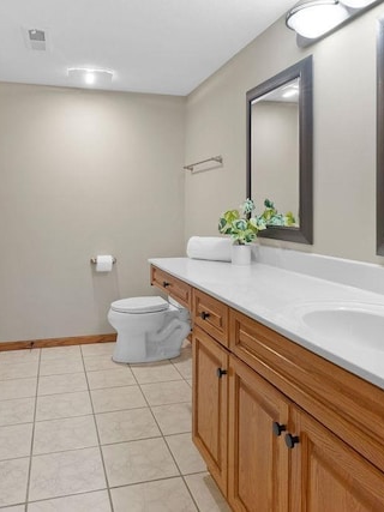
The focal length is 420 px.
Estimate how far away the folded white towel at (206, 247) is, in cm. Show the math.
Edges: (186, 247), (232, 250)
Actual span ≈ 28.5 cm
Apparent span = √((232 - 186)² + (250 - 247)²) = 46 px
Depth = focal length × actual span / apparent span = 420 × 28.5 / 46 = 260.2 cm
